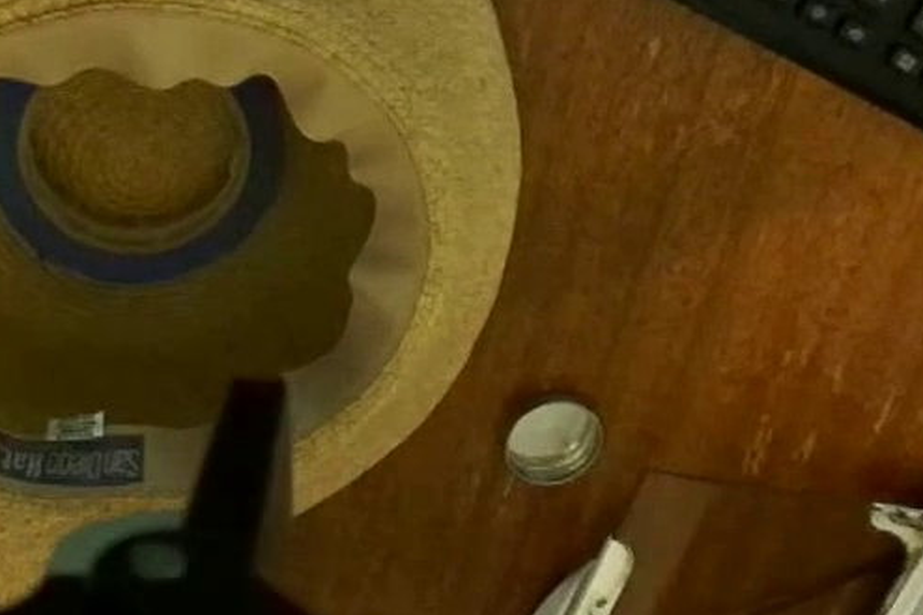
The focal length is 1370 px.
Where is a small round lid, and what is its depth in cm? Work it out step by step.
Pixel: (555, 442)
Opposite edges: (505, 443), (602, 443)
Size in the image = 602 − 505 = 97 px
Actual size ≈ 4.4 cm
Depth = focal length × actual size ÷ size in the image = 1370 × 4.4 ÷ 97 = 62.1 cm
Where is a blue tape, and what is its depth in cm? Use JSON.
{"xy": [127, 266], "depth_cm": 53.4}
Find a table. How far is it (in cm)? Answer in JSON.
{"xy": [681, 279], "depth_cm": 58.7}
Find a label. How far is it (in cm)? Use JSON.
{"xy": [68, 460], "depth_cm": 48.6}
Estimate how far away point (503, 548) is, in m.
0.638
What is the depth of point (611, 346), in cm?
59.7
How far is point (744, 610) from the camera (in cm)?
67.9
